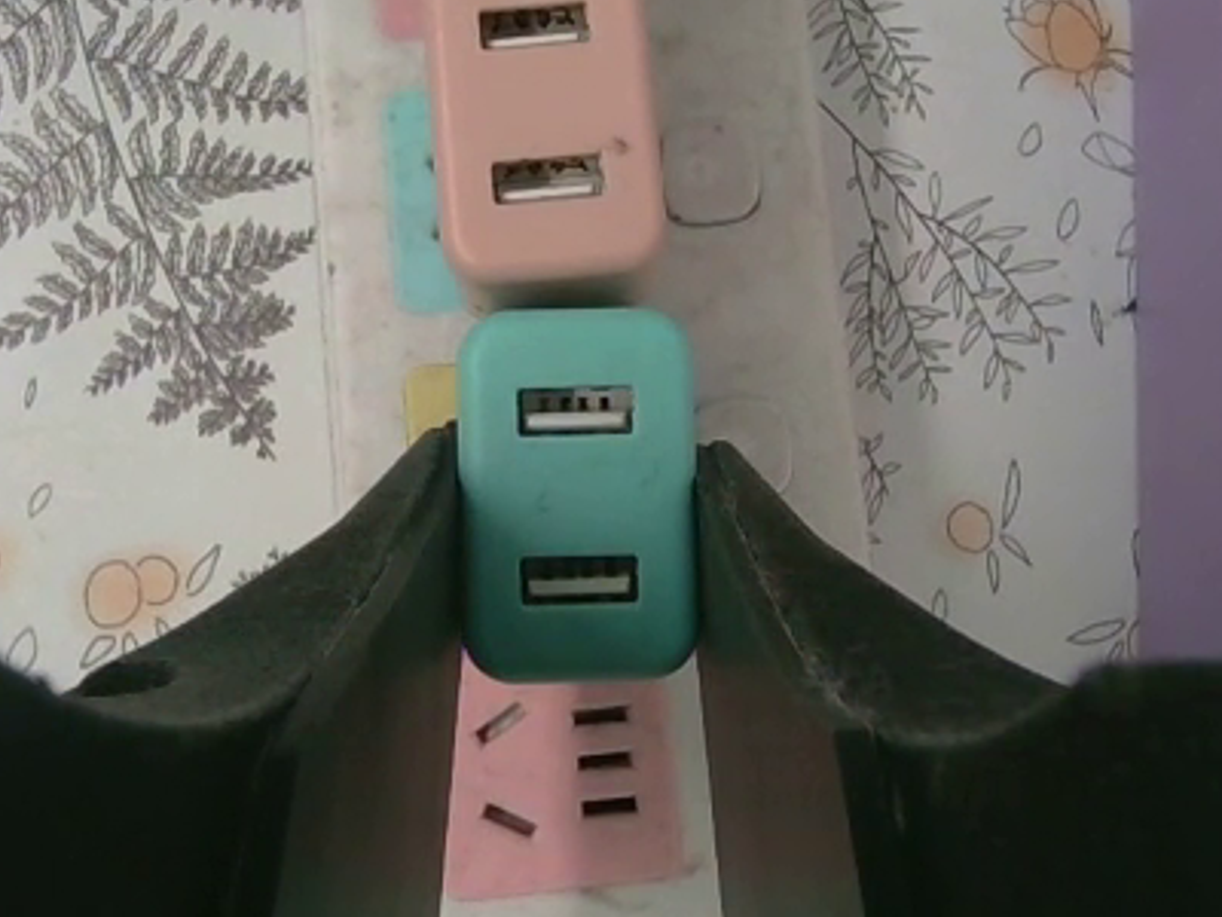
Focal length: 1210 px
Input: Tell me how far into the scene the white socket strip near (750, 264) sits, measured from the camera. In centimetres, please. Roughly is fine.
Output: 18 centimetres
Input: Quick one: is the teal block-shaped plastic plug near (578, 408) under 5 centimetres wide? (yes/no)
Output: Yes
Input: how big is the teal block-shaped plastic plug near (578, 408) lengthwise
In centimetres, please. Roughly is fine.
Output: 4 centimetres
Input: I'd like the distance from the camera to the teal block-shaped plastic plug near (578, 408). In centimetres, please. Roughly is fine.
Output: 13 centimetres
